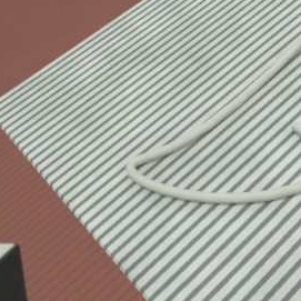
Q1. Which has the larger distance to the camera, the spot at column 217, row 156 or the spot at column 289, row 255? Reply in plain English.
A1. I'd go with the spot at column 217, row 156.

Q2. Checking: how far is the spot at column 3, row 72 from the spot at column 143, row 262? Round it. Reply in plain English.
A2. Looks like 166 cm.

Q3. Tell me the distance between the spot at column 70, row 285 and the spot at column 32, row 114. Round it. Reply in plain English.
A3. Looks like 85 cm.

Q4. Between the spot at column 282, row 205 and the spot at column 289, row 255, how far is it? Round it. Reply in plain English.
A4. Close to 3 cm.

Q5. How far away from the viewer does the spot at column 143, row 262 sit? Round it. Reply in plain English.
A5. Around 26 cm.

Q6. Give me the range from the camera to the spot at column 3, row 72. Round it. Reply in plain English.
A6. Depth: 178 cm.

